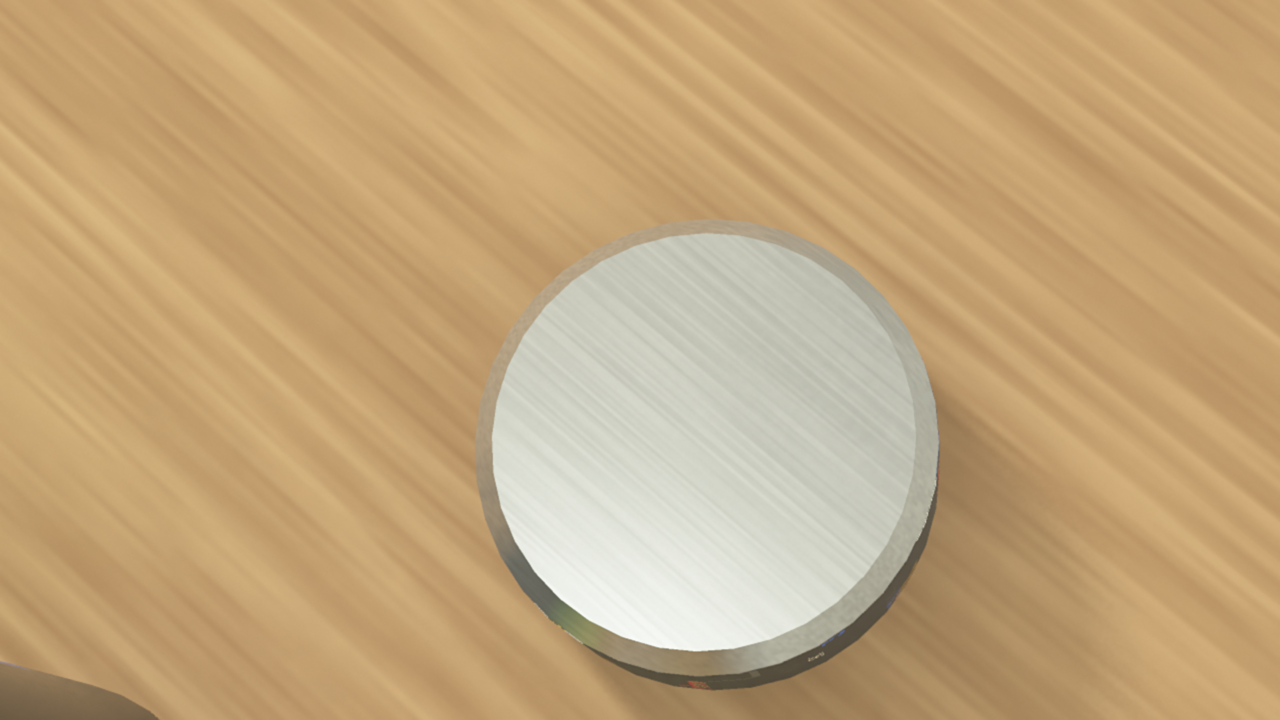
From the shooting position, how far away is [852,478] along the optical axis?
0.397 meters

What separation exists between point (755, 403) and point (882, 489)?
0.028 metres

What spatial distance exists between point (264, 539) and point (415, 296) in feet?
0.189

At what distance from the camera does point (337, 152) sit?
463mm

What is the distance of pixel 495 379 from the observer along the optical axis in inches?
16.24

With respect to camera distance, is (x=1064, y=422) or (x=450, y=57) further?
(x=450, y=57)

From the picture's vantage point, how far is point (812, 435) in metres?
0.400

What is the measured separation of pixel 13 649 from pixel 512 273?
0.125 m

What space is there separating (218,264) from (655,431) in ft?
0.365

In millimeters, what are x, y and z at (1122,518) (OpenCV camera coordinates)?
(92, 30, 424)

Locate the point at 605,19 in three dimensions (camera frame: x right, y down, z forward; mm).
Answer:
(-7, -71, 462)

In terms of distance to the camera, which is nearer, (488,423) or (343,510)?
(488,423)

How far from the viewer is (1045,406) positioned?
0.431m

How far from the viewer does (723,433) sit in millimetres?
402

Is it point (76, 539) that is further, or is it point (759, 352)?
point (76, 539)

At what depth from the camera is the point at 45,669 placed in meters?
0.445

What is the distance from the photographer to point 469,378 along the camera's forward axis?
448 mm
